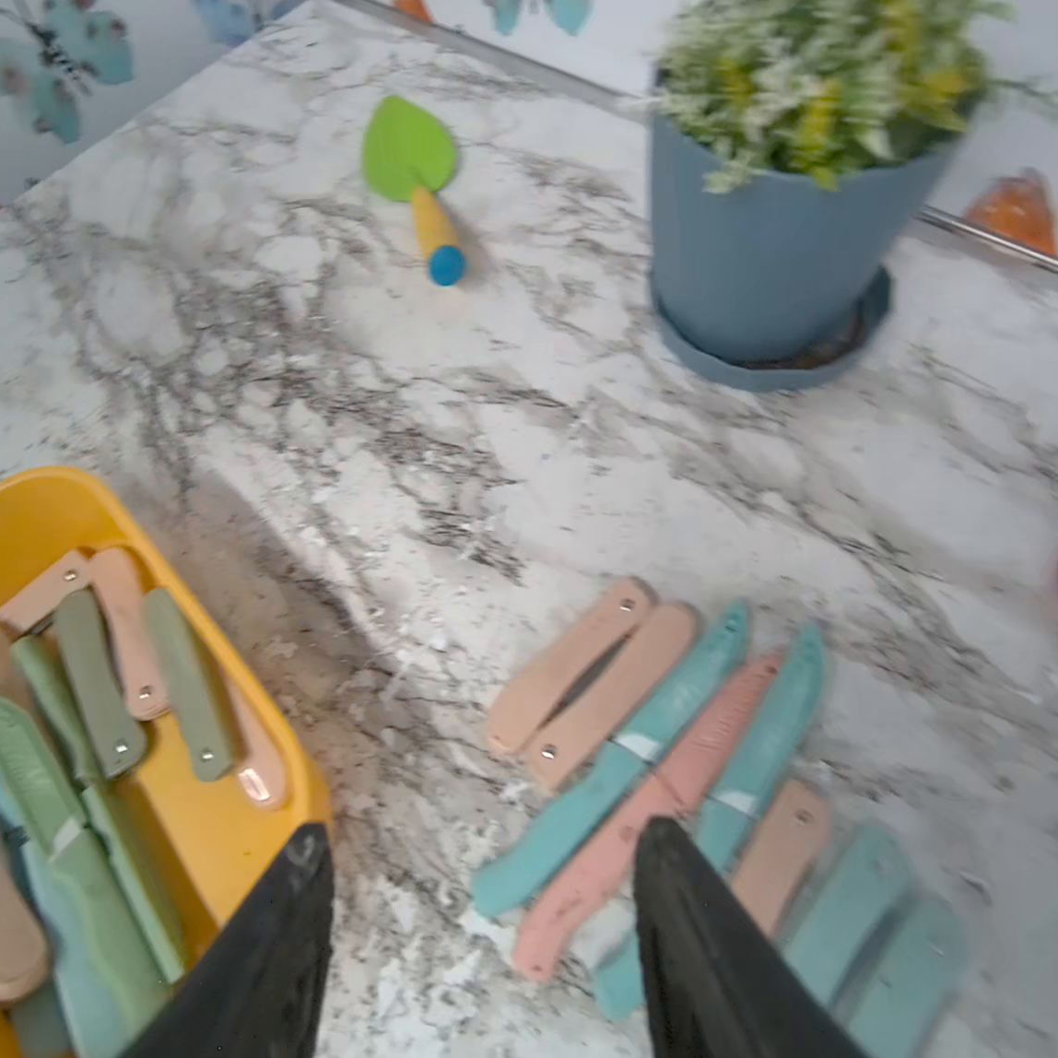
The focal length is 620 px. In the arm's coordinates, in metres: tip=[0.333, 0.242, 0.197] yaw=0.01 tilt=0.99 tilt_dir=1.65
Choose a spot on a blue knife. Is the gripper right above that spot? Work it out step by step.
Blue knife: pixel (517, 875)
Going straight down, the gripper lands at: (521, 879)
Offset right in the picture ≈ -0.001 m
Offset up in the picture ≈ 0.001 m
Picture right, in the arm's axes = (cos(yaw), sin(yaw)) = (cos(0.01), sin(0.01)) = (1.000, 0.010)
Picture up, in the arm's axes = (-sin(yaw), cos(yaw)) = (-0.010, 1.000)
Move = offset right * picture right + offset up * picture up = -0.001 * (1.000, 0.010) + 0.001 * (-0.010, 1.000) = (-0.001, 0.001) m
Goal = tip + move = (0.333, 0.242) + (-0.001, 0.001) = (0.332, 0.243) m
Length of the move = sqrt((-0.001)^2 + 0.001^2) = 0.001 m
Lined up (within 0.02 m)? 0.001 < 0.02, so yes
